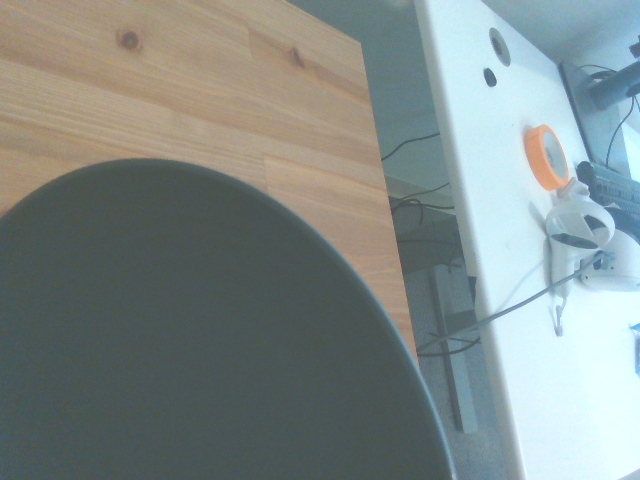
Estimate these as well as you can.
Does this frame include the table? Yes.
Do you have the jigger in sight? No.
